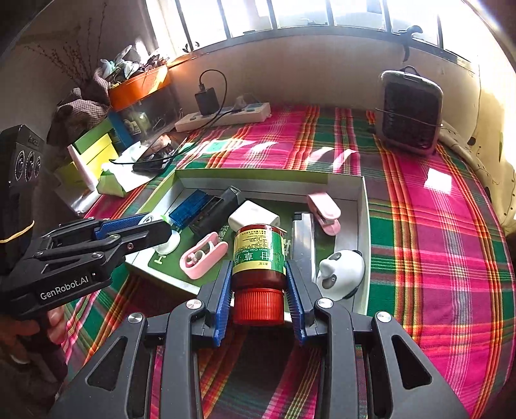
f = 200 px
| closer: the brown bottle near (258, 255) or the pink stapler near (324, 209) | brown bottle |
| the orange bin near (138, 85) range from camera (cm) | 41 |
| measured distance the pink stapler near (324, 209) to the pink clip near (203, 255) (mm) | 119 |
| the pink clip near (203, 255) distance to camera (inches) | 7 |
